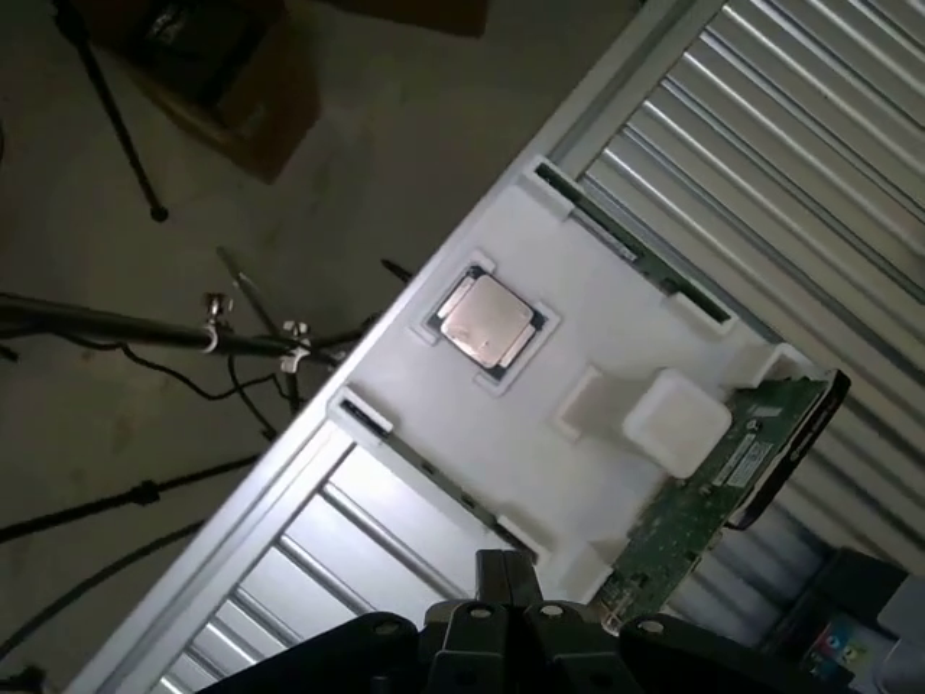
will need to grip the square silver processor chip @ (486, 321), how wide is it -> approx. 51 millimetres
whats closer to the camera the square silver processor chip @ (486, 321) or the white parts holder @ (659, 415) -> the white parts holder
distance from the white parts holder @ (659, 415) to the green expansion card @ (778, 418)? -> approx. 122 millimetres
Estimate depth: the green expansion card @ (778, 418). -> approx. 271 millimetres
